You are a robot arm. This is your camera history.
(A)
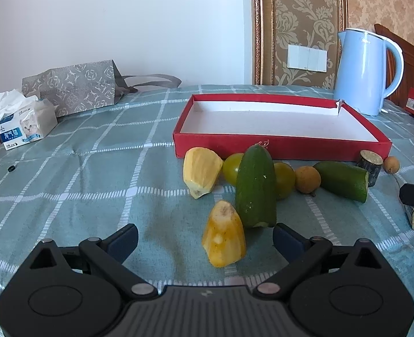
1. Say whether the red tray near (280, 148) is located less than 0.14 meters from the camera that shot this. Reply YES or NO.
NO
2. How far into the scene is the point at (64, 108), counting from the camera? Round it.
0.44 meters
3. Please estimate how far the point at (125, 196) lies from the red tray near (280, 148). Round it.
0.18 meters
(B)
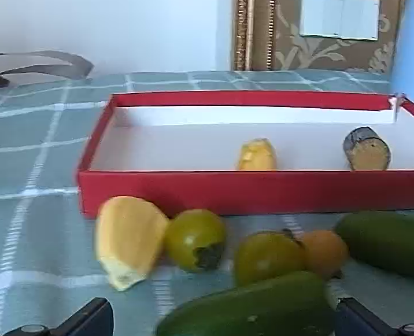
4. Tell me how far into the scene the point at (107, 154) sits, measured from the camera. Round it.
0.36 meters
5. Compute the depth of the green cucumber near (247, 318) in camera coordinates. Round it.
0.16 meters
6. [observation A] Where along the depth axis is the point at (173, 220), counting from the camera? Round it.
0.18 meters
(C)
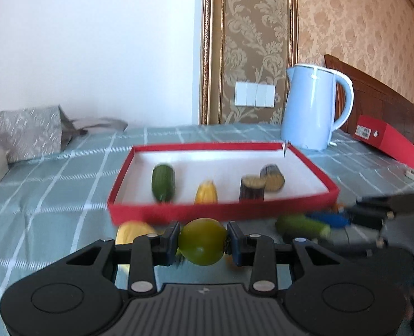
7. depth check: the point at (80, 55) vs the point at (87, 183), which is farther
the point at (80, 55)
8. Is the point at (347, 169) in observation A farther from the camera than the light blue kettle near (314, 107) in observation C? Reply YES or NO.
NO
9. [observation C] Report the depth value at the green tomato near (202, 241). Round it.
0.12 meters
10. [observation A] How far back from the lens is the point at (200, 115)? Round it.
0.39 meters
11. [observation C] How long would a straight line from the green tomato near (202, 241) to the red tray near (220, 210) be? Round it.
0.11 meters
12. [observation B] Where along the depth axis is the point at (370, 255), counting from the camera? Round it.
0.23 meters
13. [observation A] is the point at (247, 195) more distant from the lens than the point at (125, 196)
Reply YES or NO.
NO
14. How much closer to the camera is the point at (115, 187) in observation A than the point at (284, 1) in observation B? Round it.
0.53 meters
